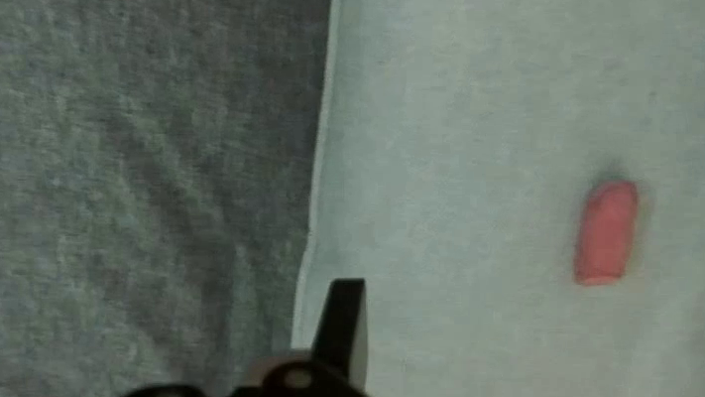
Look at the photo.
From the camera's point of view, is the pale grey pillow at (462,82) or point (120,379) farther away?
point (120,379)
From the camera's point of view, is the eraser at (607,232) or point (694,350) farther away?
point (694,350)
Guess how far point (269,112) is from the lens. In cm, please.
53
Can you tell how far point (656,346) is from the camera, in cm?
39
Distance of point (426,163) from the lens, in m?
0.35
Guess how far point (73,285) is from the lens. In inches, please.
24
